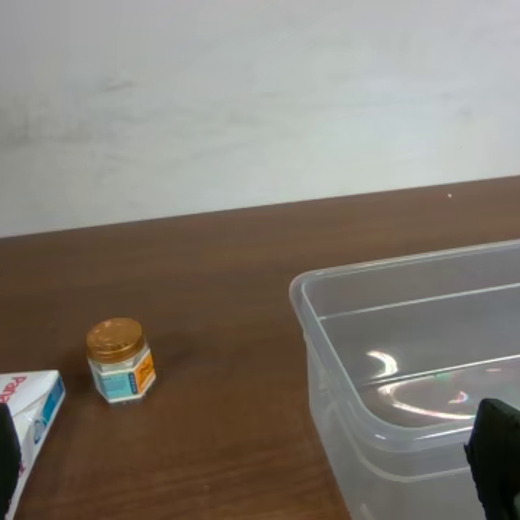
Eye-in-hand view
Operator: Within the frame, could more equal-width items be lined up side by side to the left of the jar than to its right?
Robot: no
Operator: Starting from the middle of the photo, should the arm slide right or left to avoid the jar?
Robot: right
